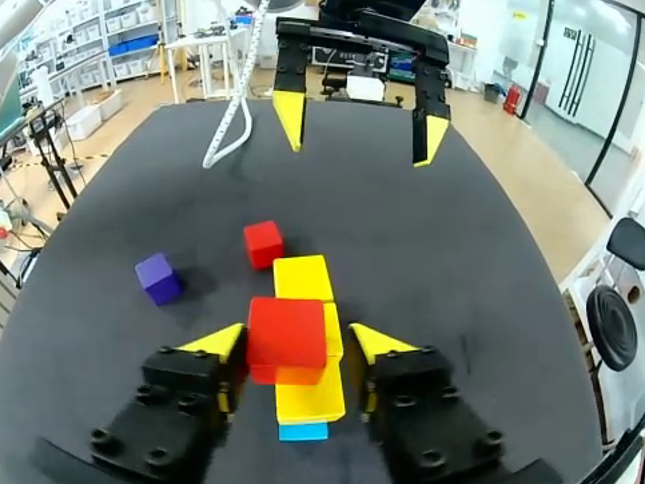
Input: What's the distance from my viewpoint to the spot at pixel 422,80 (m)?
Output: 0.180m
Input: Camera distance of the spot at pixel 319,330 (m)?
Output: 0.096m
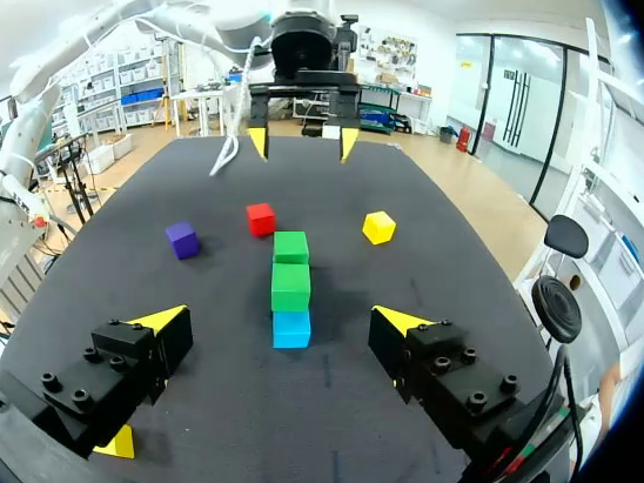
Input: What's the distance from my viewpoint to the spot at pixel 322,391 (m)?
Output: 0.177m
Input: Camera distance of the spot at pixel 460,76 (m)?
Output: 3.445m
